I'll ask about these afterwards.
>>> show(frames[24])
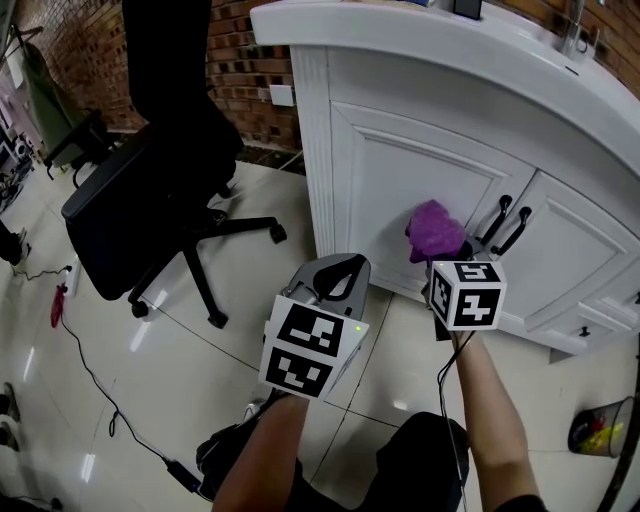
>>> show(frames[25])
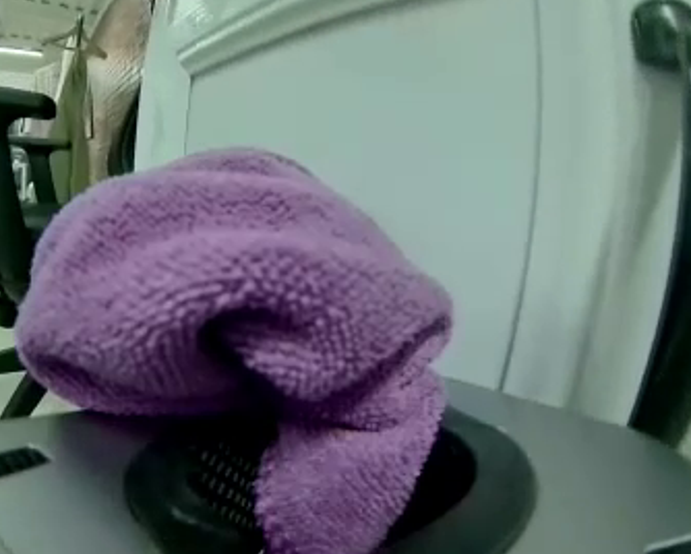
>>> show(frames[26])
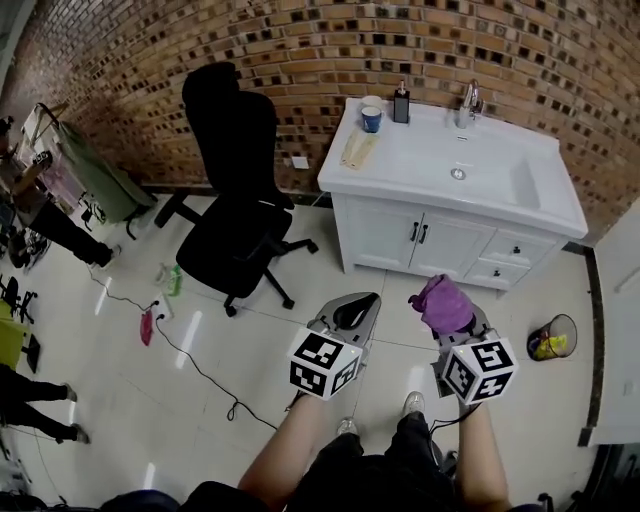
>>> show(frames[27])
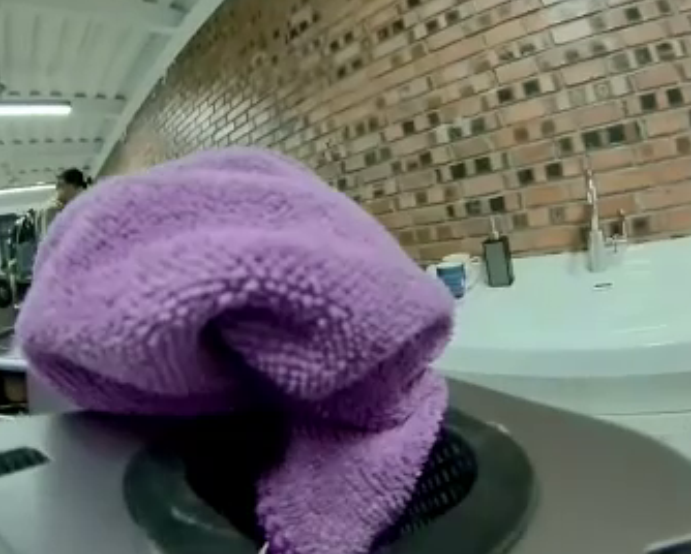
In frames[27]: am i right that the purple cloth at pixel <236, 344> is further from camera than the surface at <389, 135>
nope

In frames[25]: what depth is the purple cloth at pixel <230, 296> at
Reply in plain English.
I'd estimate 5.3 cm.

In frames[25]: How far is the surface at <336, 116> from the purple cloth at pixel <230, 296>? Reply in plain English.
approx 8.0 cm

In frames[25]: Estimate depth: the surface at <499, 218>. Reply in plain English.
I'd say 7.7 cm.

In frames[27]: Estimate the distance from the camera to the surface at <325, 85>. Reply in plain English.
I'd say 109.3 cm.

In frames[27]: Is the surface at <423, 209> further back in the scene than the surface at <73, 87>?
nope

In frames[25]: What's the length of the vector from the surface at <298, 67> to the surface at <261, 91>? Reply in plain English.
Just about 2.5 cm.

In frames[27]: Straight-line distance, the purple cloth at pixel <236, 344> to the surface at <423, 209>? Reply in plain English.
I get 101.6 cm.

